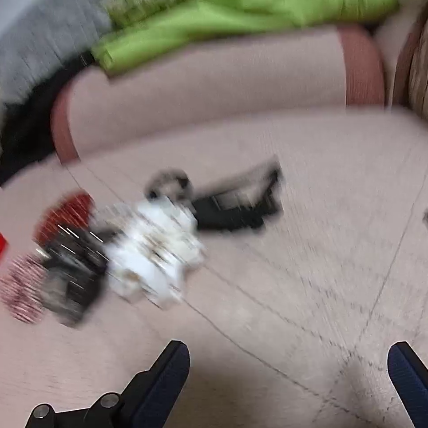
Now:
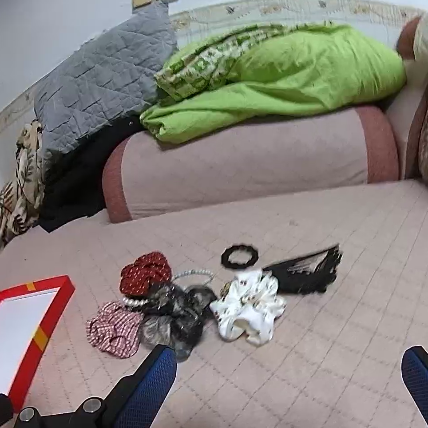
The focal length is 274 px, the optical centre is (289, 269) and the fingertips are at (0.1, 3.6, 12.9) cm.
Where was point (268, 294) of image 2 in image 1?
[176, 233]
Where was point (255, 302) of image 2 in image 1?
[158, 245]
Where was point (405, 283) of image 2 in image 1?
[381, 223]
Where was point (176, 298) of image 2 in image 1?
[67, 244]
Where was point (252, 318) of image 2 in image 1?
[140, 268]
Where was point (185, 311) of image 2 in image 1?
[74, 260]
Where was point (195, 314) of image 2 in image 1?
[88, 264]
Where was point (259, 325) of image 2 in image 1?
[151, 278]
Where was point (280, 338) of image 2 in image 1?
[194, 297]
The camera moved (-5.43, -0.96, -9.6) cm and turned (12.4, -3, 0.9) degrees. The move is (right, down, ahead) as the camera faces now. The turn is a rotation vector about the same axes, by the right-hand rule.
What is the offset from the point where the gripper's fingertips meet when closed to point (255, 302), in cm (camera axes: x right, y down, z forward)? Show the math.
Match in image 1: (158, 245)
Lens distortion: too large to triangulate
Estimated depth ≈ 30.6 cm
Right of the camera = (x - centre x) × depth / focal length = (255 - 289) × 30.6 / 274 = -3.8 cm
Down from the camera = (y - centre y) × depth / focal length = (302 - 269) × 30.6 / 274 = 3.7 cm
From the fingertips = (right, down, depth) - fingertips = (-3.8, 3.7, 30.6) - (0.1, 3.6, 12.9) = (-3.9, 0.1, 17.7) cm
Between the fingers? no
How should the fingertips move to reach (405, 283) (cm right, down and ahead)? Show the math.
Match in image 1: (381, 223)
Lens distortion: small
Corrected for the turn = (381, 223) rotated by (-12.4, 3, -0.9) degrees = (396, 281)
Parallax in x = 396 - 405 = -9 px, too small to triangulate
Estimated depth ≈ 34.1 cm
Right of the camera ≈ 15.5 cm
Down from the camera ≈ 1.8 cm
From the fingertips = (right, down, depth) - fingertips = (15.5, 1.8, 34.1) - (0.1, 3.6, 12.9) = (15.4, -1.8, 21.2) cm
Between the fingers? no
